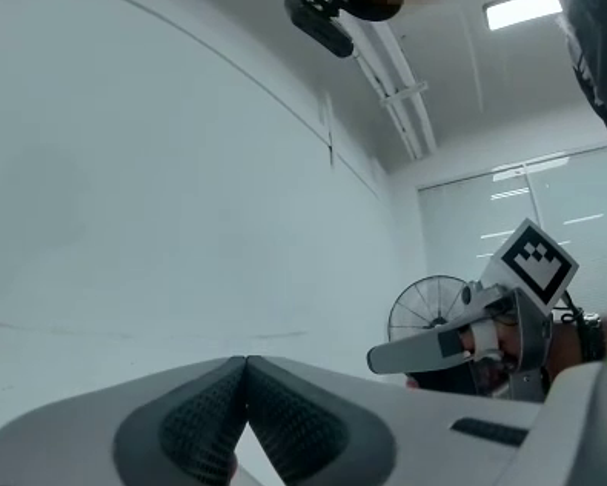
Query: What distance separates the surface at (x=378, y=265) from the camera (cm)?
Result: Looks like 178.1 centimeters.
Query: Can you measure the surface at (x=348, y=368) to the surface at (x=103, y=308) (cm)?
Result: They're about 122.4 centimeters apart.
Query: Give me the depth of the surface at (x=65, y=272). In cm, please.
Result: The depth is 30.3 centimeters.
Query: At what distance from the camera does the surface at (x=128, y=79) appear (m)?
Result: Its depth is about 0.430 meters.
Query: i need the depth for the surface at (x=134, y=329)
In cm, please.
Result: Its depth is about 41.0 centimeters.
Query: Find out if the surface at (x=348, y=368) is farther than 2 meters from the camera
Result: no
